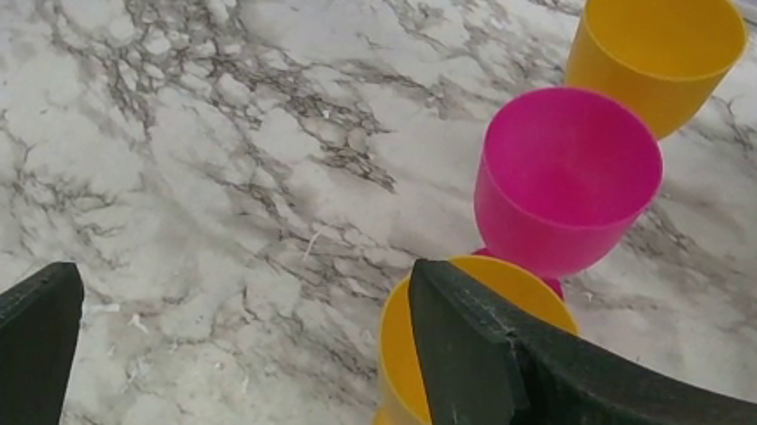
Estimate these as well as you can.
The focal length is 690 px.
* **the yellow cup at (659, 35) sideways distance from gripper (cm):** 24 right
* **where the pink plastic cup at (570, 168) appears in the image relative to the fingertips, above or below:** above
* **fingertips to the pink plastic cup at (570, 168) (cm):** 29
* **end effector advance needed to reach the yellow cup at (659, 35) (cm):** 24
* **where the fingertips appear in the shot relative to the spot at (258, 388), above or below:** above
